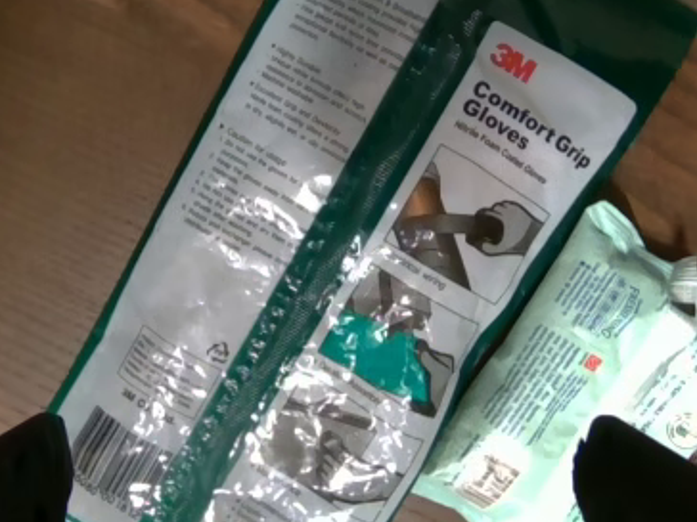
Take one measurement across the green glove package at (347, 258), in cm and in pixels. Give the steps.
Real size ~ 12.8 cm
Edge pixels: (186, 156), (487, 347)
Size in pixels = sqrt((487 - 186)**2 + (347 - 156)**2) = 356 px
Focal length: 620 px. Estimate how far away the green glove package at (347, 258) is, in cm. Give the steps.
Distance from the camera = focal length * real size / size in pixels = 620 * 12.8 / 356 = 22.3 cm
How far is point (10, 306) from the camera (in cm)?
24.5
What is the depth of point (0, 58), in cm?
23.4
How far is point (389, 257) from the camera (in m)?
0.217
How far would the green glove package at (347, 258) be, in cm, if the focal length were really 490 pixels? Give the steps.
Distance from the camera = focal length * real size / size in pixels = 490 * 12.8 / 356 = 17.6 cm
